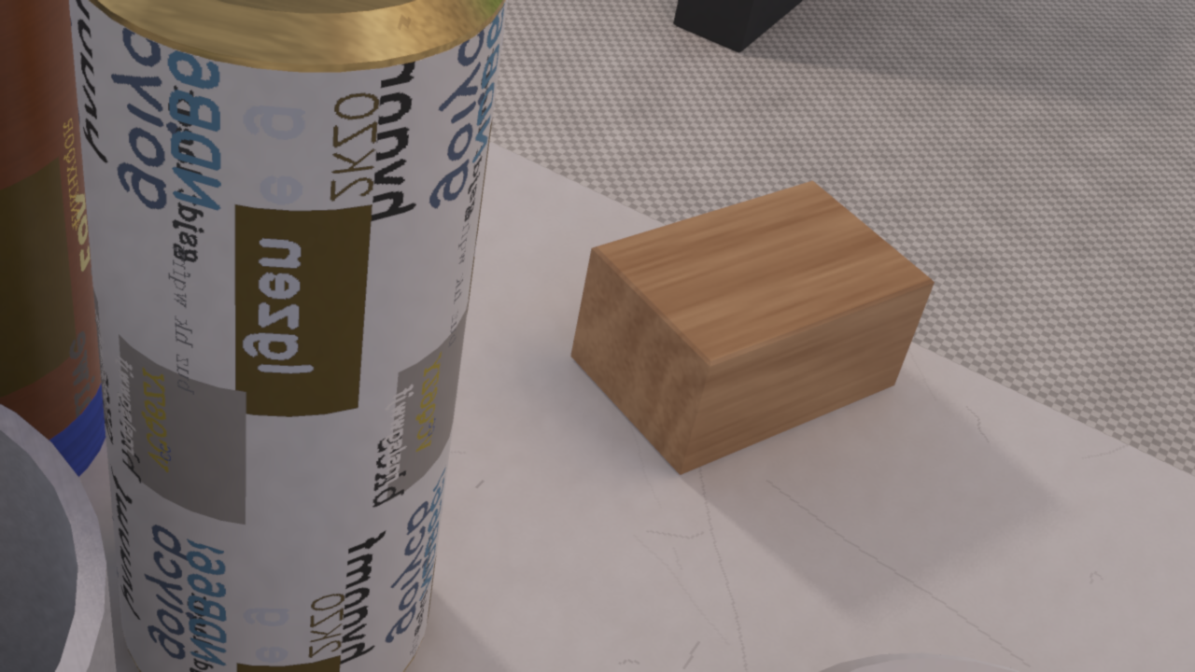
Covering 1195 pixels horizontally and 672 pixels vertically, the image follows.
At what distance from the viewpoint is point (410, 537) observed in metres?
0.228

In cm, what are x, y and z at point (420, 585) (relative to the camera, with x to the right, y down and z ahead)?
(-2.9, 4.1, 24.3)

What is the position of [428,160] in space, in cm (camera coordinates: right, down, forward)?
(-2.1, -2.1, 17.9)

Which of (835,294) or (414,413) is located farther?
(835,294)

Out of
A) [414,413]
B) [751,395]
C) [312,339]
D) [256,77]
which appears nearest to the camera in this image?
[256,77]

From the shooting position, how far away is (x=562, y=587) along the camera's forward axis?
11.01 inches

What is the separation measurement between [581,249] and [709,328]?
74 mm

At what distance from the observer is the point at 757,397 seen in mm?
305

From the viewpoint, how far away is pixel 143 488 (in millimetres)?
213

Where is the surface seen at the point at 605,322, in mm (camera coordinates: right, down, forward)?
(2, -3, 313)

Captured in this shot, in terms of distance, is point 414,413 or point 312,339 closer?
point 312,339

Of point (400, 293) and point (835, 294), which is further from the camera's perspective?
point (835, 294)

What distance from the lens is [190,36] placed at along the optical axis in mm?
161

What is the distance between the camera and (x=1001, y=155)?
178.1 cm

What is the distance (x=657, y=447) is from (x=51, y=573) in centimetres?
14.8

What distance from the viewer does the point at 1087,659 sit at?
0.940 feet

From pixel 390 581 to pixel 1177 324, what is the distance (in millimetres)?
1492

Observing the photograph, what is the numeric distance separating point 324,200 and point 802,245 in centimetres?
16.6

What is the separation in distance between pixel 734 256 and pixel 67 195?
136 millimetres

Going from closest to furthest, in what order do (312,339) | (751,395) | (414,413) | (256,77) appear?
(256,77), (312,339), (414,413), (751,395)

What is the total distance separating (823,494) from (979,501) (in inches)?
1.37

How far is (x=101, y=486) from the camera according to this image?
28.1cm

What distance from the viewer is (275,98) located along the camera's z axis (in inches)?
6.45
